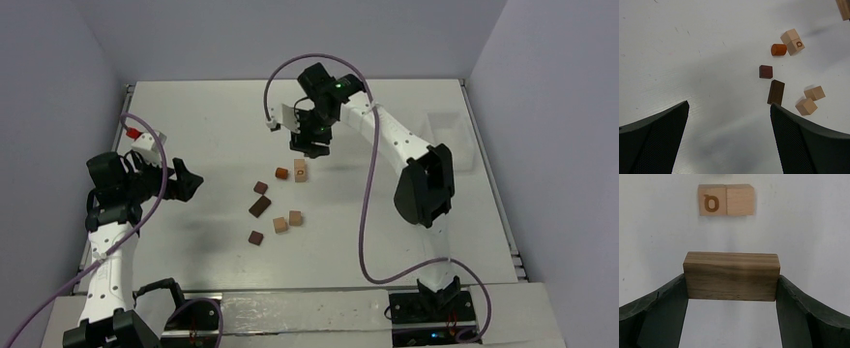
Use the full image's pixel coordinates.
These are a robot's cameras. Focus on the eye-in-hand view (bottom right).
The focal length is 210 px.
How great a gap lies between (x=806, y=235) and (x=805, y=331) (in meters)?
0.232

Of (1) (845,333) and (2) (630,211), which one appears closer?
(1) (845,333)

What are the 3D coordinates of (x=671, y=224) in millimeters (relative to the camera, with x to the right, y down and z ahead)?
(-78, -45, 260)

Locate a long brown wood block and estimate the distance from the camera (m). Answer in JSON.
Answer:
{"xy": [731, 276], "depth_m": 0.132}

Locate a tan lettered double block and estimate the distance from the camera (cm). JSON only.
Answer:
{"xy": [727, 200], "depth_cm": 22.4}

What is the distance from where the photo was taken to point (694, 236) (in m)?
0.271

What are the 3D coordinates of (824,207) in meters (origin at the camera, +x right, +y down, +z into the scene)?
(0.120, -0.071, 0.272)

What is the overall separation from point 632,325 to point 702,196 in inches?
6.76

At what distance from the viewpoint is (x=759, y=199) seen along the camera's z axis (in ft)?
0.845

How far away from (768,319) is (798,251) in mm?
126

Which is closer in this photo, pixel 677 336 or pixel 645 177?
pixel 677 336

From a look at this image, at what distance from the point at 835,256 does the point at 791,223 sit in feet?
0.302

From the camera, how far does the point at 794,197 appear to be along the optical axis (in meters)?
0.262

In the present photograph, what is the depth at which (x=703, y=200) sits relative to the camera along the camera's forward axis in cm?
22.2

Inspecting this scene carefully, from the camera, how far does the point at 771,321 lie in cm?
35.4

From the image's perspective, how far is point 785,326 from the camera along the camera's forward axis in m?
0.113

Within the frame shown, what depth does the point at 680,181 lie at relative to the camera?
239 mm

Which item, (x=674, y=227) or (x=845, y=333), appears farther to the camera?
(x=674, y=227)

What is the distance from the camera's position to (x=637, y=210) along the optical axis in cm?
24.8
